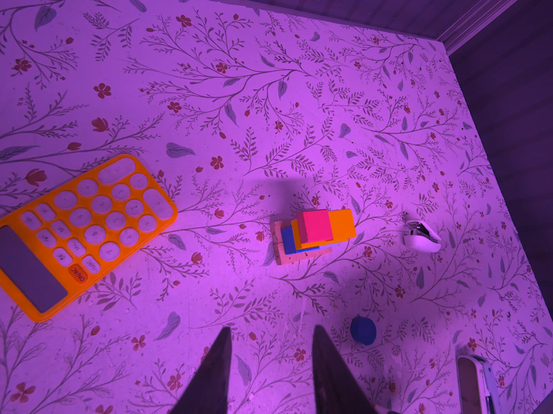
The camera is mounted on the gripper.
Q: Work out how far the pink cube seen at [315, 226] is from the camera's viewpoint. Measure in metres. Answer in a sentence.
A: I'd estimate 0.234 metres.
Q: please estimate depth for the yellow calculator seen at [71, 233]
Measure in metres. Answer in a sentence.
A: Its depth is about 0.206 metres.
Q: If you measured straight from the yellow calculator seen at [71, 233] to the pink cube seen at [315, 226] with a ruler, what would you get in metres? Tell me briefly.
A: Close to 0.225 metres.
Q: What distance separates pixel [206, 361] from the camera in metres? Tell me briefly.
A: Maybe 0.074 metres.
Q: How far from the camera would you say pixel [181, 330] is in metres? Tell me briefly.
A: Close to 0.234 metres.
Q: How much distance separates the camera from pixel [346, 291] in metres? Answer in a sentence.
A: The depth is 0.317 metres.
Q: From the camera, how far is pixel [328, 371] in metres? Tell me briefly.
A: Roughly 0.071 metres from the viewpoint.
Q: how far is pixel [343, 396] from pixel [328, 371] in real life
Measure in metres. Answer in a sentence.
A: I'd say 0.009 metres.
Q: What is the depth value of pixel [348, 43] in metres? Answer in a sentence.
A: It's 0.439 metres away.
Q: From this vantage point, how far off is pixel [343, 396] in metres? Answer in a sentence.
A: It's roughly 0.062 metres from the lens.
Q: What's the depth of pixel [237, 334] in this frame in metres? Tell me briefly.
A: Around 0.254 metres.
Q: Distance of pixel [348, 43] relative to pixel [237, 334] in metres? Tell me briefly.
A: About 0.489 metres apart.
